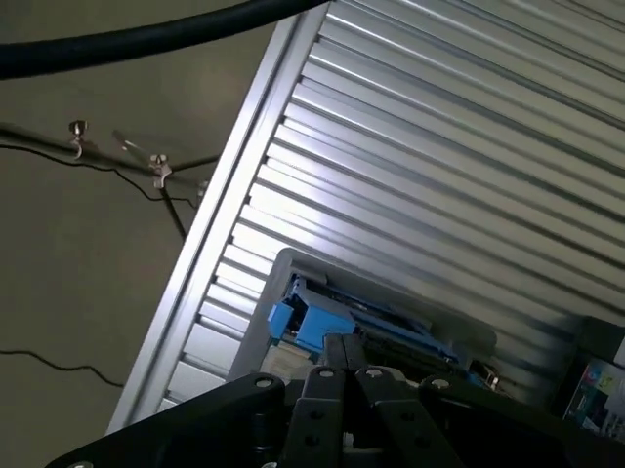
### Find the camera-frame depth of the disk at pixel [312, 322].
0.194 metres

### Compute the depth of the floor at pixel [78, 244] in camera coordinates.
1.239 metres

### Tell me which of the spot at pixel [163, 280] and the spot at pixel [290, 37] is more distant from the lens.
the spot at pixel [163, 280]

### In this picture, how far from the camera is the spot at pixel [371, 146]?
0.352 metres

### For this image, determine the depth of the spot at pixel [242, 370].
0.352 metres

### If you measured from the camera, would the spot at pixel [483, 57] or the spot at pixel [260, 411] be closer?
the spot at pixel [260, 411]

